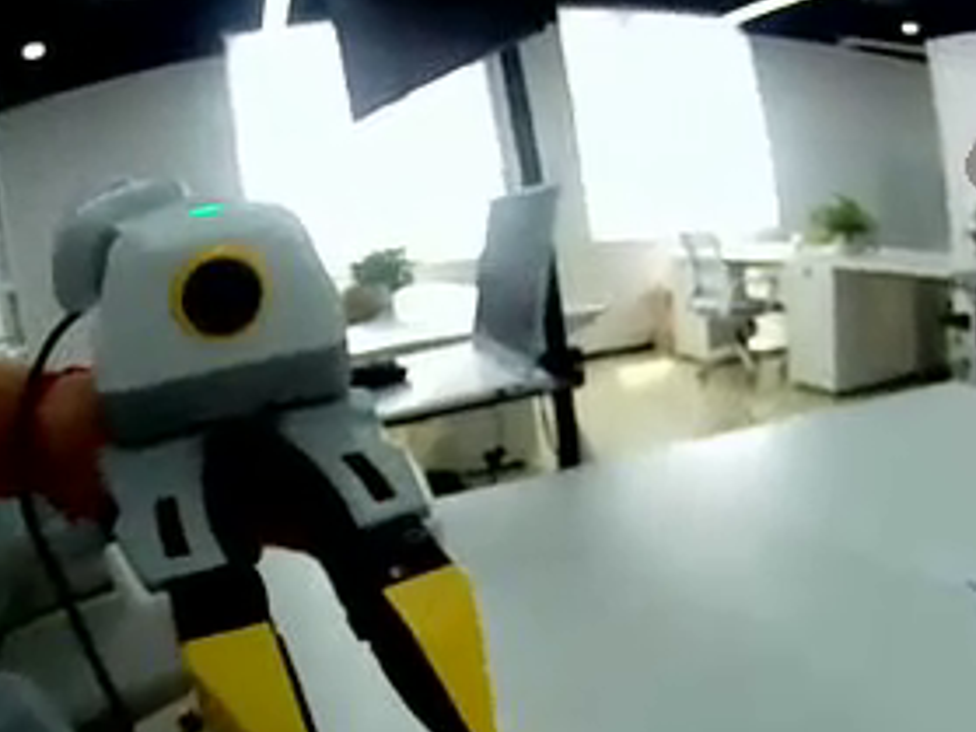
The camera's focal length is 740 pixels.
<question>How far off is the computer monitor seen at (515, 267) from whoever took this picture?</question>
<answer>102.9 cm.</answer>
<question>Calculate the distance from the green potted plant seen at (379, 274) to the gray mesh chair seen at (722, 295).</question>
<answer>223.6 cm.</answer>
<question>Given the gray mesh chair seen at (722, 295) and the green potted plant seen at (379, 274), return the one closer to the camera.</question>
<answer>The green potted plant.</answer>
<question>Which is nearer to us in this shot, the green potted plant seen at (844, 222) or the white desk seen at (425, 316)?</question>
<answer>The white desk.</answer>
